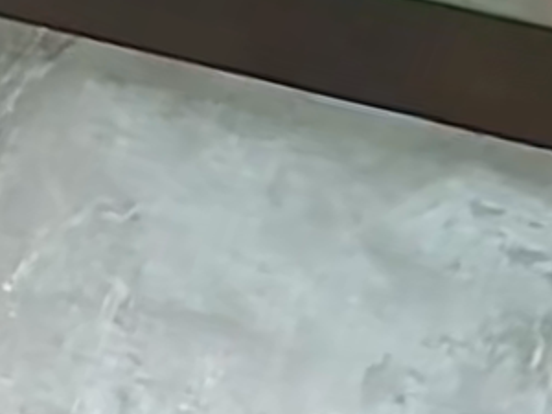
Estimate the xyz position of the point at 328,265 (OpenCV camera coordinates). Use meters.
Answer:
(0.015, 0.018, 0.392)

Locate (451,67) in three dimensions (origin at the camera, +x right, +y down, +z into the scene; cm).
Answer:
(5.5, -4.4, 43.0)

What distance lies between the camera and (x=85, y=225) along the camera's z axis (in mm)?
386

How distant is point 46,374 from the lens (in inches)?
14.09

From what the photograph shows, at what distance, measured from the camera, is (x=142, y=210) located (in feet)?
1.289

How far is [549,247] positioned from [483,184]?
2.8cm

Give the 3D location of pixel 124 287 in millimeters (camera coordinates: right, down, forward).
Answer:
(-44, 24, 377)

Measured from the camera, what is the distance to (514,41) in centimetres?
42.6

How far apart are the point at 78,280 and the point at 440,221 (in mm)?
112

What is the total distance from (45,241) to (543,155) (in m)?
0.160

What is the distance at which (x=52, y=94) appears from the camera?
0.410m

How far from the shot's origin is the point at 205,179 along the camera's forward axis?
402 mm

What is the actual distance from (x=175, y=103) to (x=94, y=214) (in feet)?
0.163

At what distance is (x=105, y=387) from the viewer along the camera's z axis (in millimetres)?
359

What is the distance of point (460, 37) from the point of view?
428mm

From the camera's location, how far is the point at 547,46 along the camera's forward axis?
1.394 feet
